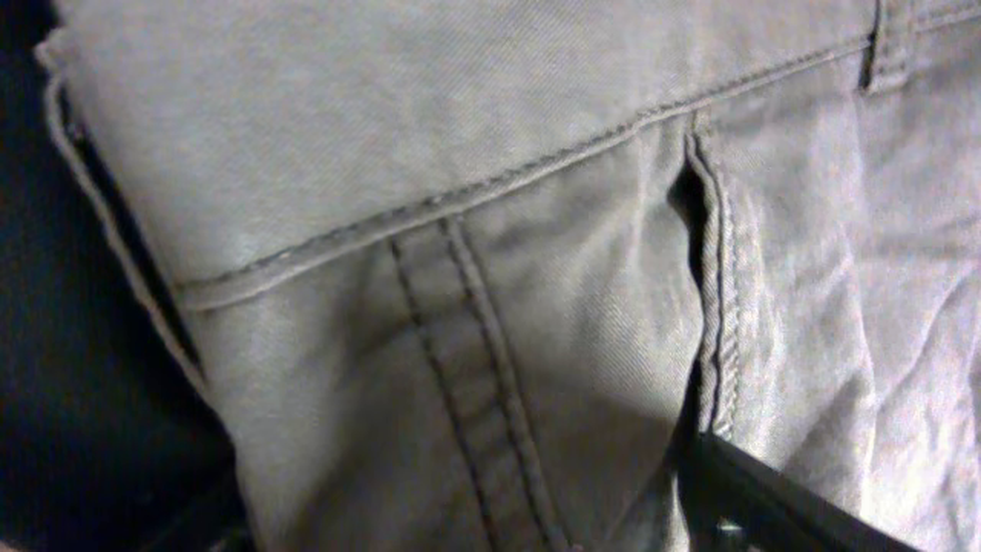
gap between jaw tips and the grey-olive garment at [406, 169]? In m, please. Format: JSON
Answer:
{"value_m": 0.062}
